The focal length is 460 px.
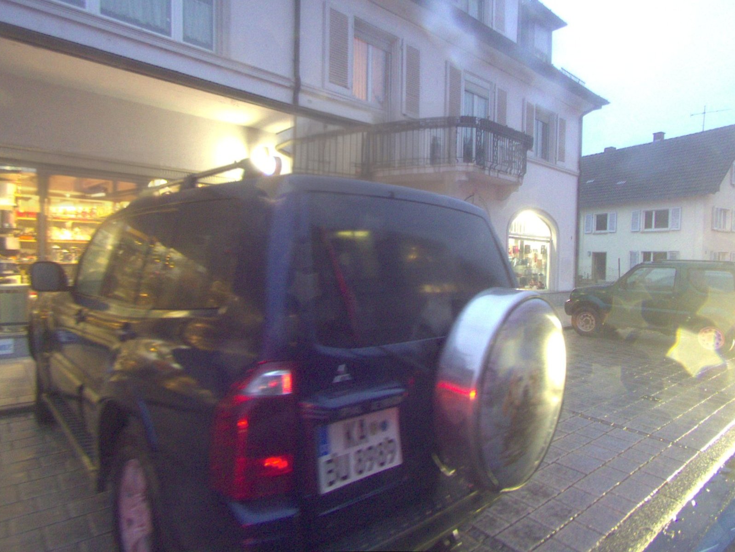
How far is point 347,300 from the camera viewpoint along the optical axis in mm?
2394

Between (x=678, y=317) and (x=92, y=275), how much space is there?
944 cm

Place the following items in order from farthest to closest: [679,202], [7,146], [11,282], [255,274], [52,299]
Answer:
[679,202] → [11,282] → [7,146] → [52,299] → [255,274]

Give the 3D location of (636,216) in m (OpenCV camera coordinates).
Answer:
(16.94, -3.59, 28.07)

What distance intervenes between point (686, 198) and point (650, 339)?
21.1 meters

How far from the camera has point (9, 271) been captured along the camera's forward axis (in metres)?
6.47

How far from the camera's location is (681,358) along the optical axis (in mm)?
7582

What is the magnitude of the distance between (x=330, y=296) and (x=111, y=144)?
5.85 m

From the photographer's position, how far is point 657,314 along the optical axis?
875 cm

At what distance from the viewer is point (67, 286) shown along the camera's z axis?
11.5ft

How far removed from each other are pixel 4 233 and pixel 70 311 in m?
5.49

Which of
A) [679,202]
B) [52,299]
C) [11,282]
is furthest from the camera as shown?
[679,202]

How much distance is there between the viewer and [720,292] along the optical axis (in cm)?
809

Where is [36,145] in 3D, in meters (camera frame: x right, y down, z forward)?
(-4.34, -1.65, 6.13)

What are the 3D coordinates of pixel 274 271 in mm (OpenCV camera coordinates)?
(-470, -22, 2320)

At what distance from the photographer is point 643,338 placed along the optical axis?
9.40 meters

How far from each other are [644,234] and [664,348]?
75.3 ft

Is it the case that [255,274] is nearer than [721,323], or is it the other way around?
[255,274]

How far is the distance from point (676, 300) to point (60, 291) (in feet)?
31.5

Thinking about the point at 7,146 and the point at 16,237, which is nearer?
the point at 7,146

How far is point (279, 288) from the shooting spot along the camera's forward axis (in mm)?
2256

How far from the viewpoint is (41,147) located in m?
6.15

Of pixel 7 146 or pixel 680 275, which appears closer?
pixel 7 146
